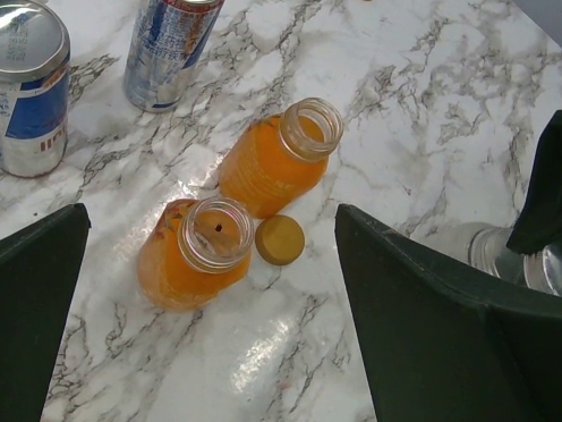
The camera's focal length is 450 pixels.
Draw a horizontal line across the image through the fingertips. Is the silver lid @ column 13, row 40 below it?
No.
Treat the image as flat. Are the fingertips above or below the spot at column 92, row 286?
Above.
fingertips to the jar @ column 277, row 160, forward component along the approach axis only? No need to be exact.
11 cm.
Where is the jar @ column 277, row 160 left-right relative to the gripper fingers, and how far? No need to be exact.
Right by 4 cm.
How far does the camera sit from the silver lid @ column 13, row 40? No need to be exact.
21 cm.
